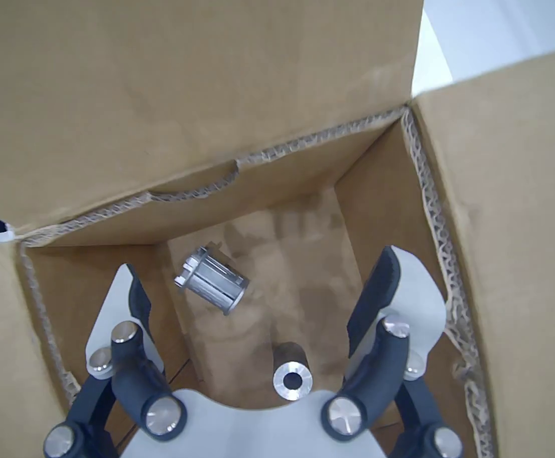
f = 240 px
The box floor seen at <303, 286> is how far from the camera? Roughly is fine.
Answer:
27 centimeters
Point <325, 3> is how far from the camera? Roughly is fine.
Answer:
8 centimeters
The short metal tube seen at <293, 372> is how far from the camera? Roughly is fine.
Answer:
23 centimeters
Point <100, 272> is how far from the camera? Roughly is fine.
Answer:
19 centimeters
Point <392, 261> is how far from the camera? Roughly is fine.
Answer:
9 centimeters
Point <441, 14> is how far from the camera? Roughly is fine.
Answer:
30 centimeters
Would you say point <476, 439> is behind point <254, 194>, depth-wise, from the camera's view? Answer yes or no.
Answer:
no
